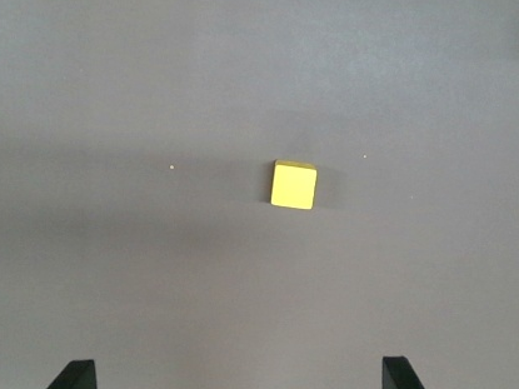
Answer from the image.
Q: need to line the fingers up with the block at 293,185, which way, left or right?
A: right
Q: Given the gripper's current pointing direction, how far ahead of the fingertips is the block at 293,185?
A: 41.0 centimeters
